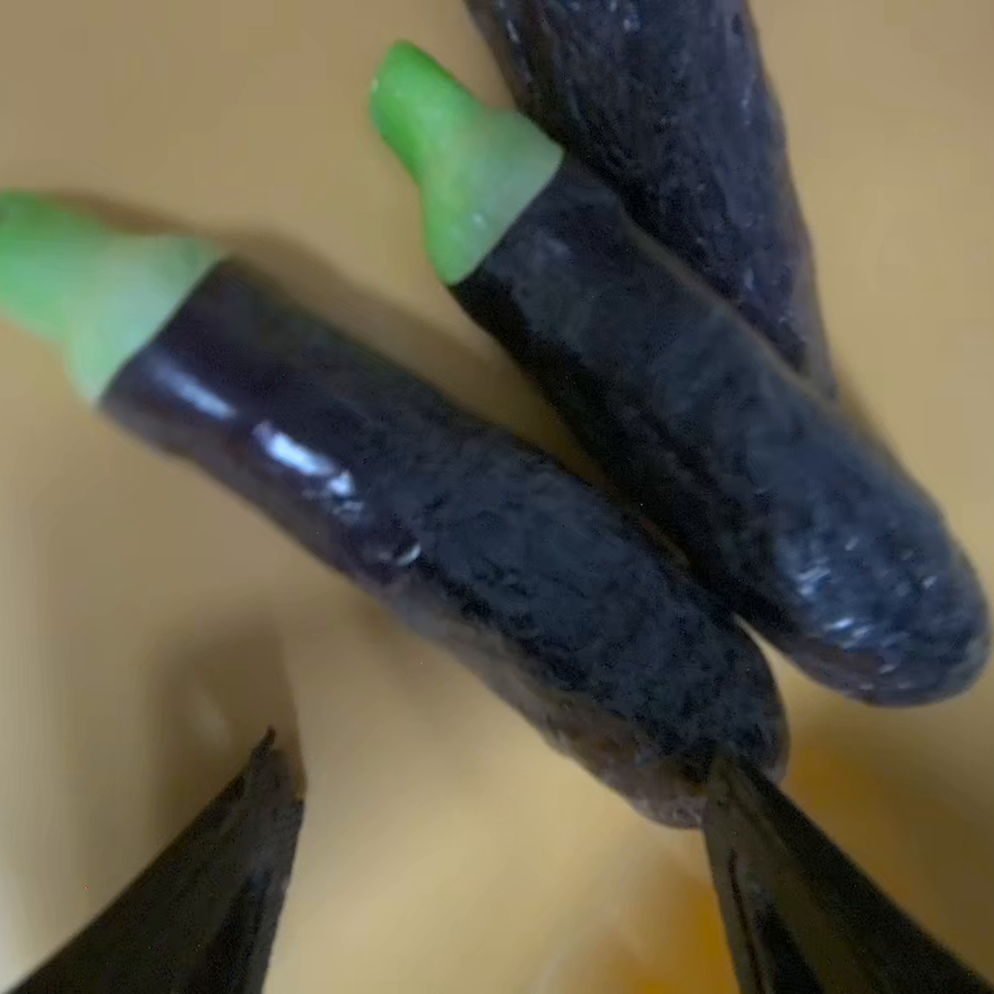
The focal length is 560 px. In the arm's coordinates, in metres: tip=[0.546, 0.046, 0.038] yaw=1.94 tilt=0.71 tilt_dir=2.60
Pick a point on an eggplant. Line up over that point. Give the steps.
Eggplant: pixel (432, 551)
Where the gripper would land: (448, 736)
Offset right in the picture ≈ -0.016 m
Offset up in the picture ≈ 0.042 m
Picture right, in the arm's axes = (cos(yaw), sin(yaw)) = (cos(1.94), sin(1.94)) = (-0.361, 0.933)
Picture up, in the arm's axes = (-sin(yaw), cos(yaw)) = (-0.933, -0.361)
Move = offset right × picture right + offset up × picture up = -0.016 × (-0.361, 0.933) + 0.042 × (-0.933, -0.361) = (-0.033, -0.030) m
Goal = tip + move = (0.546, 0.046) + (-0.033, -0.030) = (0.513, 0.016) m
Length of the move = √((-0.033)² + (-0.030)²) = 0.045 m
Already lined up (within 0.02 m)? 0.045 ≥ 0.02, so no
